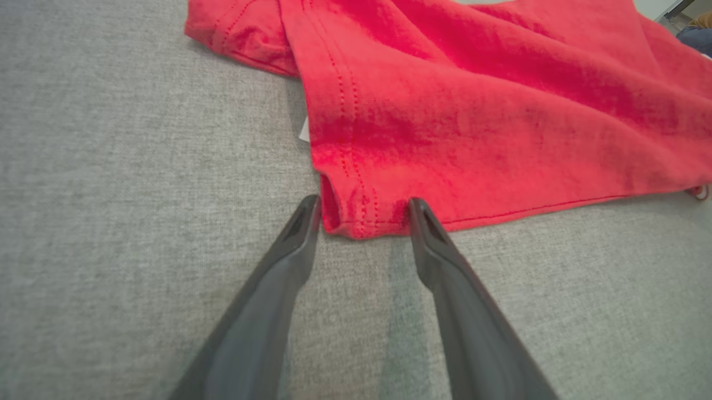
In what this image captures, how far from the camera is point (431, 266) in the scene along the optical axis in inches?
3.13

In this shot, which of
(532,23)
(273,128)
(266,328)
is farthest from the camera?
(532,23)

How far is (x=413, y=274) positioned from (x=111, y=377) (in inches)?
3.58

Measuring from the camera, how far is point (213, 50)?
11.2 centimetres

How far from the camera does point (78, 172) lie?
8.0 cm

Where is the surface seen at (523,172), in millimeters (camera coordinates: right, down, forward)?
(80, -9, 129)

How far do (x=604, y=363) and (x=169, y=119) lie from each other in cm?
20.1

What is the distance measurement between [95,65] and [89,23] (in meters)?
0.03

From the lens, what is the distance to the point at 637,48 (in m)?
0.17

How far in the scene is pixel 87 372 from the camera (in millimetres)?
63

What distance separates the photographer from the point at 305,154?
0.11 meters

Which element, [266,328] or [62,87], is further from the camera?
[62,87]

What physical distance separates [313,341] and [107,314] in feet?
0.18

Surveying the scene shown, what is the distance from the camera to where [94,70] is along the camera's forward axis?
9.6 cm

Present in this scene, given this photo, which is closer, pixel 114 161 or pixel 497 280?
pixel 114 161

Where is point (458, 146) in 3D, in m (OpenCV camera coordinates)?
(0.045, -0.019, 0.119)

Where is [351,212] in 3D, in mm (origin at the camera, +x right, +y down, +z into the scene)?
(-2, 8, 97)

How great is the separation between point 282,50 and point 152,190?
0.246ft

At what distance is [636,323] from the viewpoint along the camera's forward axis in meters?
0.12

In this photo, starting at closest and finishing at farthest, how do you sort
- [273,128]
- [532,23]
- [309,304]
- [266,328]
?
[266,328] → [309,304] → [273,128] → [532,23]

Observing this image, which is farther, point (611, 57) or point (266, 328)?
point (611, 57)

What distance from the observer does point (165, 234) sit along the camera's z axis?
80 millimetres
